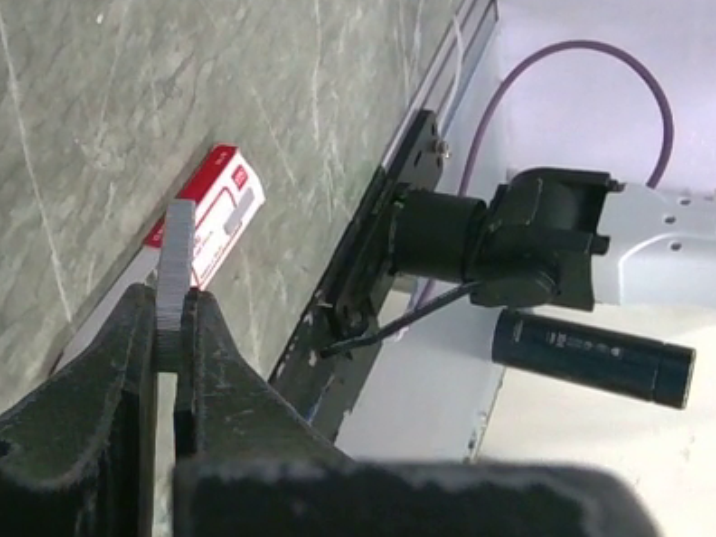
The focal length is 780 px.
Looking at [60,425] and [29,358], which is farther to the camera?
[29,358]

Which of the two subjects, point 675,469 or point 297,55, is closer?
point 297,55

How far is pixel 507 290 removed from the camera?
529mm

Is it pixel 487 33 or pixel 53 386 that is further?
pixel 487 33

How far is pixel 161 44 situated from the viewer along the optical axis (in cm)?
32.0

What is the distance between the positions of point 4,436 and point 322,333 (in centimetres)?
45.3

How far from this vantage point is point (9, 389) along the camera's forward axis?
0.28 metres

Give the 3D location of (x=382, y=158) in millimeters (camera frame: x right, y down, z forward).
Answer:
(16, -80, 570)

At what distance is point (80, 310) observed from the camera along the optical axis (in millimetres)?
305

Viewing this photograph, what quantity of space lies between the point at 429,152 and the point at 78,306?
380 mm

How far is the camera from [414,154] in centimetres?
60.2

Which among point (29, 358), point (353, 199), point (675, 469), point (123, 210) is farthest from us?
point (675, 469)

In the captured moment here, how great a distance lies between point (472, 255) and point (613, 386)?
1.519ft

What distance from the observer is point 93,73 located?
0.28m

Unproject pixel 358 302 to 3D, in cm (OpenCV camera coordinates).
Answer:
(-0.2, 2.3, 54.9)

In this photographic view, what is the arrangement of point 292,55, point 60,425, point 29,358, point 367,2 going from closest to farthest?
1. point 60,425
2. point 29,358
3. point 292,55
4. point 367,2

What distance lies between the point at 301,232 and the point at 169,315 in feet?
1.16

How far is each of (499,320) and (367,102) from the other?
51.4cm

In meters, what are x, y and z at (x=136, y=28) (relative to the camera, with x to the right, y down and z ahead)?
(-0.090, -0.098, 0.304)

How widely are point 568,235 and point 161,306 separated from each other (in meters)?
0.41

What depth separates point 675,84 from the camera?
2.520 feet

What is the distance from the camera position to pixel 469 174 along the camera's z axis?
0.73 metres

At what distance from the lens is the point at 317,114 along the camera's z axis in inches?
18.36
